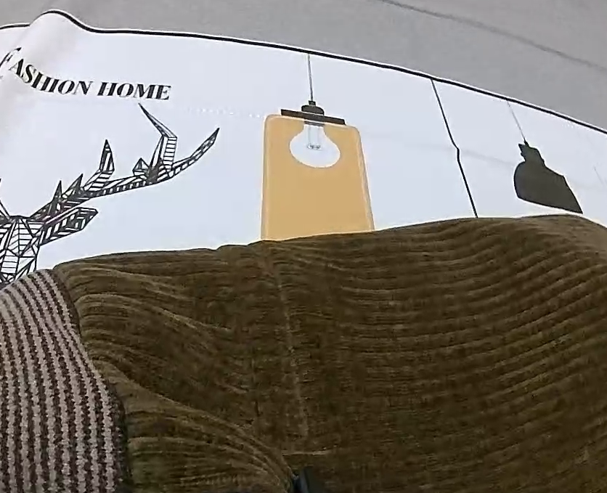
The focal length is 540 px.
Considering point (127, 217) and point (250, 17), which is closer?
point (127, 217)

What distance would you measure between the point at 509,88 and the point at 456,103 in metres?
0.079

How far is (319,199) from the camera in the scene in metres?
0.305

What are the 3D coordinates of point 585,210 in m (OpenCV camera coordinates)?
(0.207, -0.034, 0.363)

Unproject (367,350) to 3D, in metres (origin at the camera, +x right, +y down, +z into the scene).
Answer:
(0.019, 0.030, 0.155)

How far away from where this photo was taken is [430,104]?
1.286ft

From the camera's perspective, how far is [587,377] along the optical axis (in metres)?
0.158

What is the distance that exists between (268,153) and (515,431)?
0.717 ft

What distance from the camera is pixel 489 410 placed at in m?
0.154

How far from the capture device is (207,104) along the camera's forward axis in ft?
1.105

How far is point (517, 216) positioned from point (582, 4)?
551mm

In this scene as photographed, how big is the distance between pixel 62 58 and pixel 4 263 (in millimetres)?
176

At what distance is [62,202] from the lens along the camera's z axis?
0.266 m

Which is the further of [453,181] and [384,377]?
[453,181]

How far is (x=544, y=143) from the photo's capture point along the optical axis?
0.402 metres

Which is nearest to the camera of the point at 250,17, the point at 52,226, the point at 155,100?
the point at 52,226

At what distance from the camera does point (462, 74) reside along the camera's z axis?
435mm

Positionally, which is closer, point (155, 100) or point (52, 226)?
point (52, 226)

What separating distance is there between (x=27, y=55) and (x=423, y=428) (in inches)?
13.28

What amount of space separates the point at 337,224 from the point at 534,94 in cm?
27.7

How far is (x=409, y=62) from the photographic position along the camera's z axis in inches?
16.73

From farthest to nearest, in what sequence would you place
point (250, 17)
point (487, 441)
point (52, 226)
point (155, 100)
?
point (250, 17) > point (155, 100) > point (52, 226) > point (487, 441)

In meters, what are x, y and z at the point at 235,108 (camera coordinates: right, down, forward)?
(-0.042, -0.089, 0.340)
